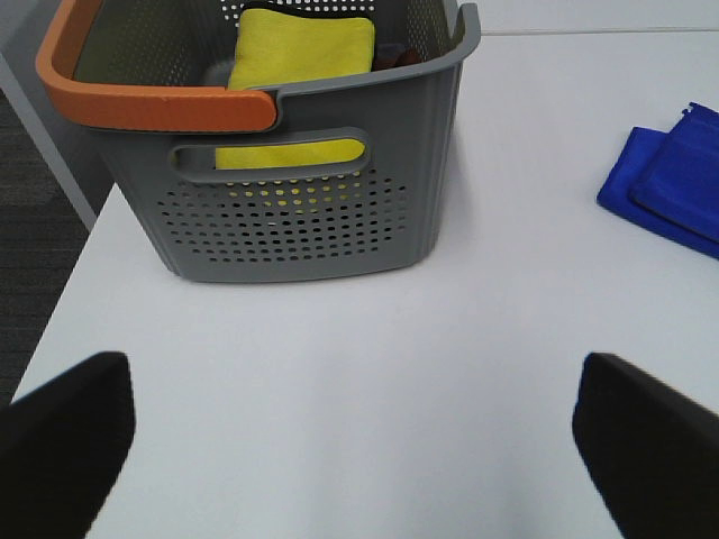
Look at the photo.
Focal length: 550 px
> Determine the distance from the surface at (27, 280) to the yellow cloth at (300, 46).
Approximately 125.9 centimetres
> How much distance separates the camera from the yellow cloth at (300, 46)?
Approximately 52.6 centimetres
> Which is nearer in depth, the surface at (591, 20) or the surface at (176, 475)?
The surface at (176, 475)
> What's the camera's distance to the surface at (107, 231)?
Approximately 49.2 centimetres
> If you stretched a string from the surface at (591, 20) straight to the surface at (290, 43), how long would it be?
Approximately 35.2 centimetres
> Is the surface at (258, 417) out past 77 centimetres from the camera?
No
